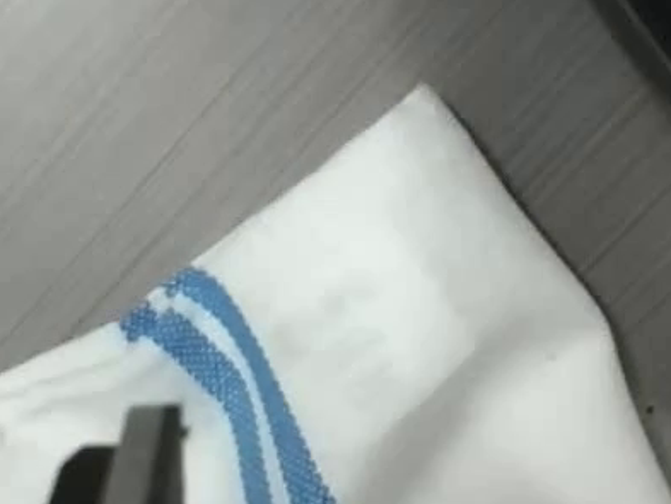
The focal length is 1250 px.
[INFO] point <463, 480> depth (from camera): 32 centimetres
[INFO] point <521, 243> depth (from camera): 31 centimetres
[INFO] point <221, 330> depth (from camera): 31 centimetres
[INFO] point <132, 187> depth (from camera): 31 centimetres
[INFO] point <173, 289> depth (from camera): 31 centimetres
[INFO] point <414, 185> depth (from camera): 31 centimetres
